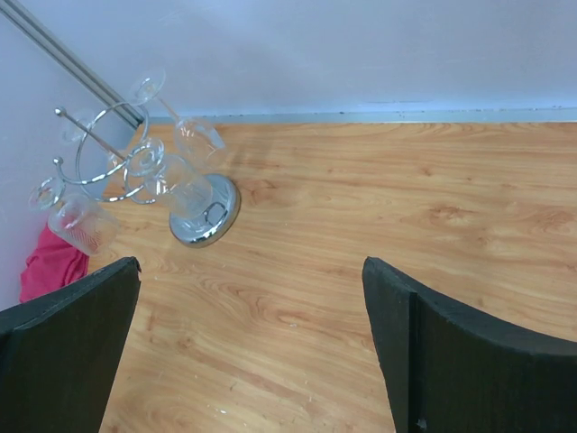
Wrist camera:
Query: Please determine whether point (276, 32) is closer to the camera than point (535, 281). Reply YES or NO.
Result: NO
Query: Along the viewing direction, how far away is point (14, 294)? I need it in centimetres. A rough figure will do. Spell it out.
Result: Eighty centimetres
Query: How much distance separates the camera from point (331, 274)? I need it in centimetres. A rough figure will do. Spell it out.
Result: Fifty-six centimetres
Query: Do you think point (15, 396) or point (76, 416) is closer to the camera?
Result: Point (15, 396)
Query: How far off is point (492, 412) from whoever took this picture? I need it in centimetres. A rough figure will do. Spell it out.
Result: Seven centimetres
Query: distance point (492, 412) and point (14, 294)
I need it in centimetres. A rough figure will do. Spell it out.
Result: Ninety-seven centimetres
